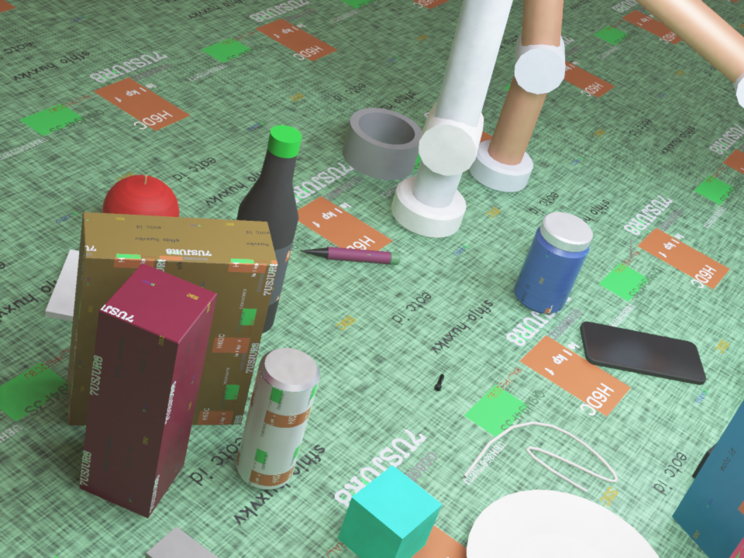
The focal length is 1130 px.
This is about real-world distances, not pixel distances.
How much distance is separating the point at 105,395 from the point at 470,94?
0.588m

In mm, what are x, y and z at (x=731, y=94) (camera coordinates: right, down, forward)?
(613, -314, 1928)

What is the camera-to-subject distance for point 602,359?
4.178ft

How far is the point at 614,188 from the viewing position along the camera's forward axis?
1590mm

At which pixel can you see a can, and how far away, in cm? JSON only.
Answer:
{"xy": [277, 418], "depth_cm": 96.4}

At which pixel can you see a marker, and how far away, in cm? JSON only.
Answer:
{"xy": [356, 255], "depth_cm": 131.0}

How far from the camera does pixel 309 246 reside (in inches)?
52.09

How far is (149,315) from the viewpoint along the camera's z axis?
86.0 cm

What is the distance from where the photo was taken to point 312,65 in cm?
166.4

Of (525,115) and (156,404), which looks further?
(525,115)

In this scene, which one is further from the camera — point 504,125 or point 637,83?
point 637,83

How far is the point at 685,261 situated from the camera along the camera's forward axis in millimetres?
1487

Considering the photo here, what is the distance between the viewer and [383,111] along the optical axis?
151.0 centimetres

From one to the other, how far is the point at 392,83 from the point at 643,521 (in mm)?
814

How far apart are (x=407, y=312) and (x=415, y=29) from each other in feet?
2.372

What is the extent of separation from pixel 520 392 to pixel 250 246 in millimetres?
386

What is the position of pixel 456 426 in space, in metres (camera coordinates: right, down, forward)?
(0.085, 0.150, 1.146)

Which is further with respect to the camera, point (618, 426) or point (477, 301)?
point (477, 301)

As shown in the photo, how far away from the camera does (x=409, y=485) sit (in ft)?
3.256
